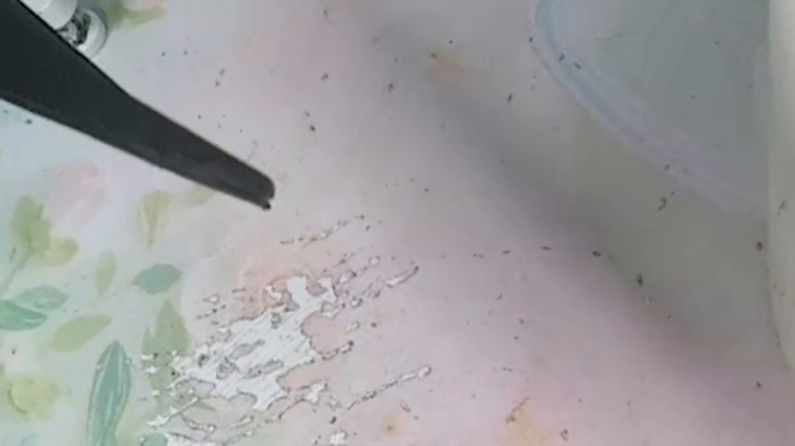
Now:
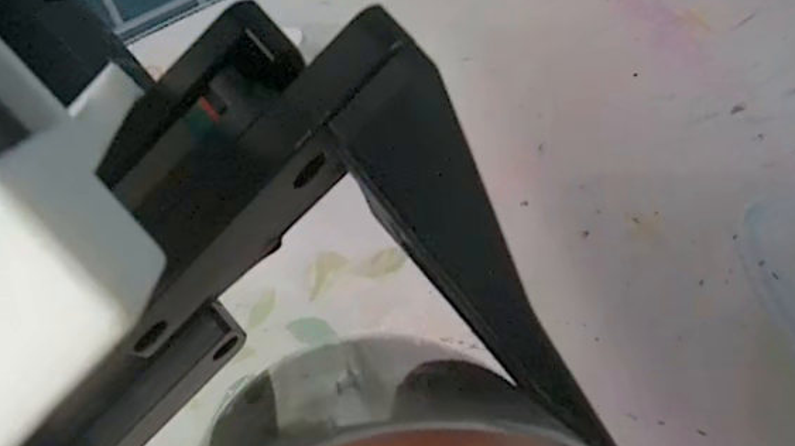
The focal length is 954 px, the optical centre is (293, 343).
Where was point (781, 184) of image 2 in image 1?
out of view
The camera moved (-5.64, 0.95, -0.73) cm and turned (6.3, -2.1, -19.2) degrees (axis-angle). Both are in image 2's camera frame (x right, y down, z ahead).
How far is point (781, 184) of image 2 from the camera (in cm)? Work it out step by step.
In image 1: out of view, so can't triangulate
Estimated depth ≈ 49.1 cm
